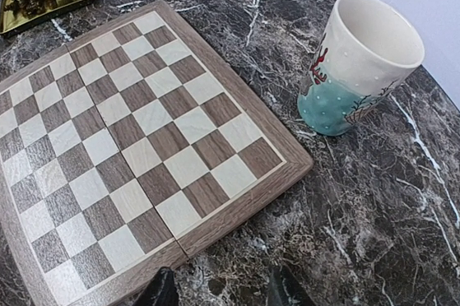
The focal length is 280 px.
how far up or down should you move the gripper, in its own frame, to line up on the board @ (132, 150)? Go 32mm down.
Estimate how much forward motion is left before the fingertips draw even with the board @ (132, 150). The board @ (132, 150): 157mm.
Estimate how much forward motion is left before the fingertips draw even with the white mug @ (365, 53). The white mug @ (365, 53): 134mm.
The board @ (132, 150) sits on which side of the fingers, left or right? Pretty sure it's left.
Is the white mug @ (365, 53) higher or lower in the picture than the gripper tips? In the picture, the white mug @ (365, 53) appears higher than the gripper tips.
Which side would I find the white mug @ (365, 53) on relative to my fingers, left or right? I'd say right.
